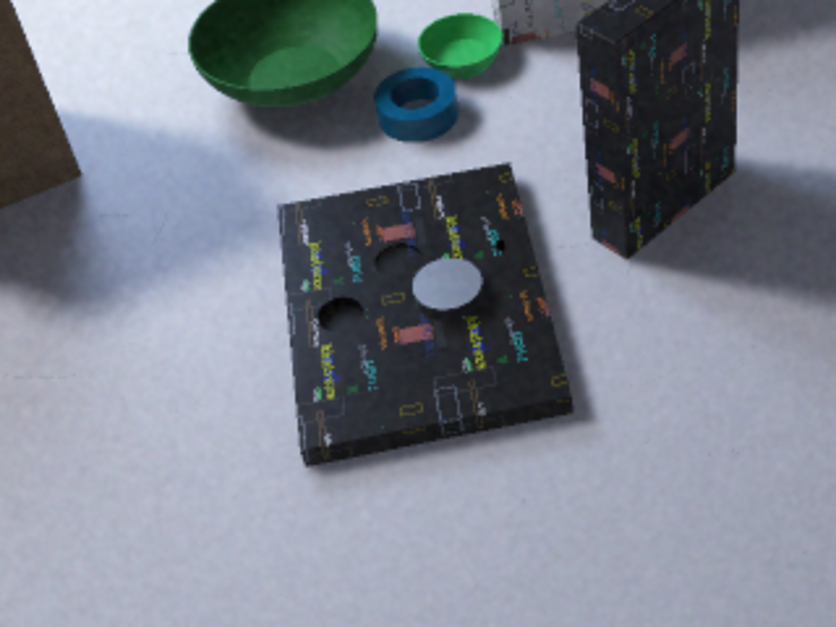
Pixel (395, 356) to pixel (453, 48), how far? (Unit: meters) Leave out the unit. 0.28
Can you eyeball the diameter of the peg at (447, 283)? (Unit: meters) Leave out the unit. 0.04
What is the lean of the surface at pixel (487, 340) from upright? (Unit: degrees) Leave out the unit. 90
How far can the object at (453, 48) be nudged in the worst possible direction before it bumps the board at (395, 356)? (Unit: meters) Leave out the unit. 0.10
